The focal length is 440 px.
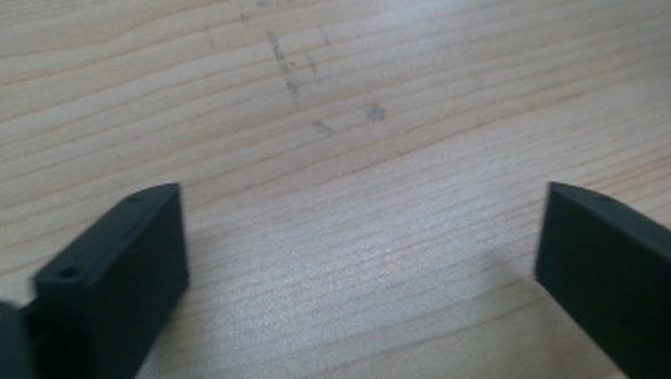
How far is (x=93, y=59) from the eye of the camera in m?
0.134

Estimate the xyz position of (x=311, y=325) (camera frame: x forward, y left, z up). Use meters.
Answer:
(0.104, 0.006, -0.032)

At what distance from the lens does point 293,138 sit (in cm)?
12.5

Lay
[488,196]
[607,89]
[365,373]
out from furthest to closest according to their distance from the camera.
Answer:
[607,89] > [488,196] > [365,373]

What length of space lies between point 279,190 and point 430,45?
0.242ft

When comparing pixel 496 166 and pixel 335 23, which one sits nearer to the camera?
pixel 496 166

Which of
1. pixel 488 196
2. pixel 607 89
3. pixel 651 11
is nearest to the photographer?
pixel 488 196

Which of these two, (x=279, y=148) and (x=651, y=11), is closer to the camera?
(x=279, y=148)

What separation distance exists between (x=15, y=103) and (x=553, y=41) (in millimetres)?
175

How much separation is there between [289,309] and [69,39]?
113mm

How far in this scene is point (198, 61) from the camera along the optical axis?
0.445 feet

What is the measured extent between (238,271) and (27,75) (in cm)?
9.3

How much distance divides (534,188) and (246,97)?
87 millimetres

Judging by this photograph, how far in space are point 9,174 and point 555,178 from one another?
0.498 ft

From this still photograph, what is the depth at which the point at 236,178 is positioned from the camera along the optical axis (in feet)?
0.387

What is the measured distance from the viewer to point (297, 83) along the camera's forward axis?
135mm

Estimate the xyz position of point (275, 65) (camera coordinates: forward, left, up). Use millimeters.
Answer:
(137, 19, 39)

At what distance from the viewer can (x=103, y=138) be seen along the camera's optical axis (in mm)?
122

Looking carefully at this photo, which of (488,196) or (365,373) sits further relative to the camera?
(488,196)

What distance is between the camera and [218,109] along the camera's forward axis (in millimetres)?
128

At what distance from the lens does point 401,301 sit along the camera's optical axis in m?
0.108

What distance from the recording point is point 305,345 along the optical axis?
4.01 inches

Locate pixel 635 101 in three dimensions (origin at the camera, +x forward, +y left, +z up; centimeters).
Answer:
(14.2, -9.5, 2.8)
